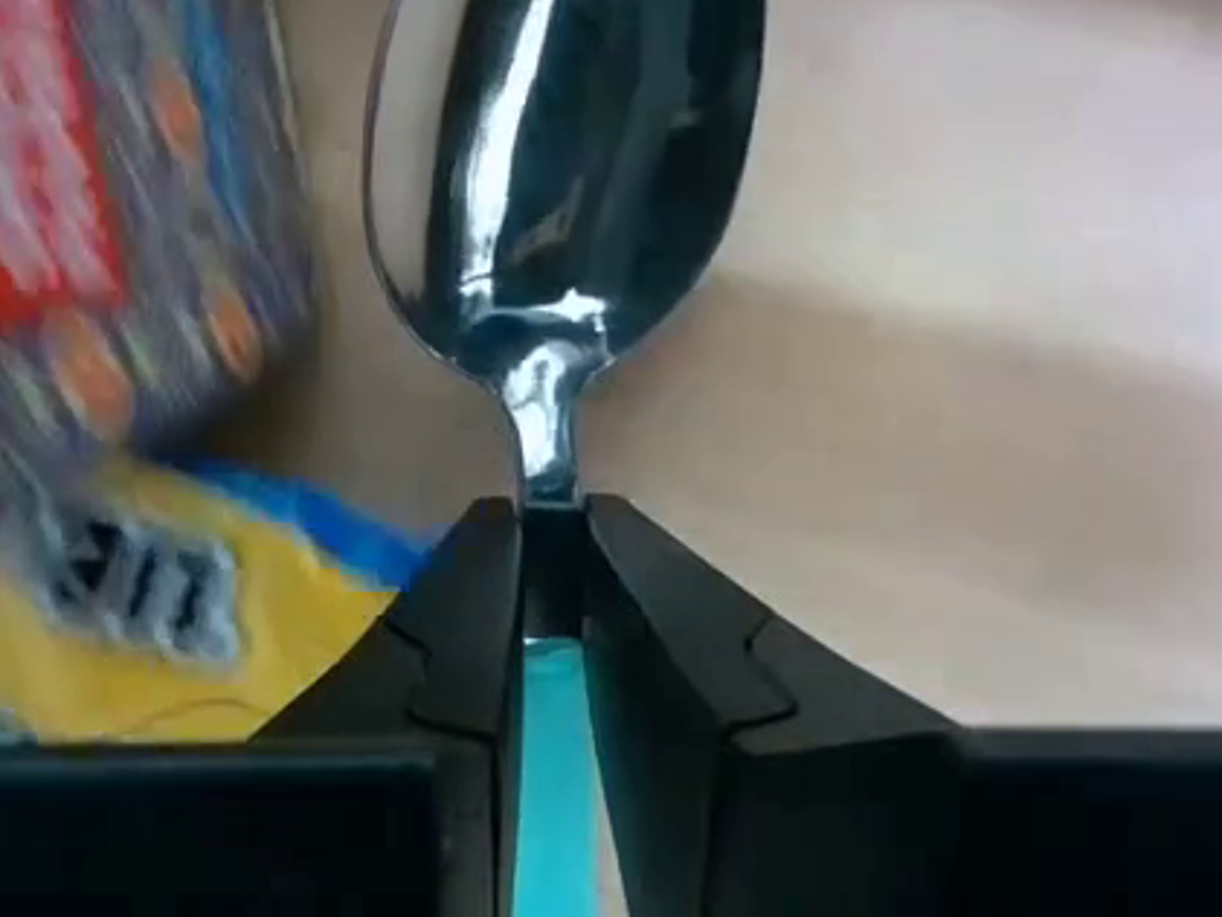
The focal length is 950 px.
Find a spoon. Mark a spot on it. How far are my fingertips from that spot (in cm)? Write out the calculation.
Where the fingertips would meet: at (566, 552), depth ≈ 10.9 cm
Spoon: at (573, 36), depth ≈ 9.5 cm
Ahead = object depth - fingertip depth = 9.5 - 10.9 = -1.4 cm
Right of the fingertips ≈ -0.1 cm
Down from the fingertips ≈ -5.4 cm
Straight-line distance = sqrt(ahead^2 + right^2 + down^2) = sqrt((-1.4)^2 + (-0.1)^2 + (-5.4)^2) = 5.6 cm
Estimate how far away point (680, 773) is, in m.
0.08
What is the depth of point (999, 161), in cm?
10.1
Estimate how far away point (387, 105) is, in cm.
9.8
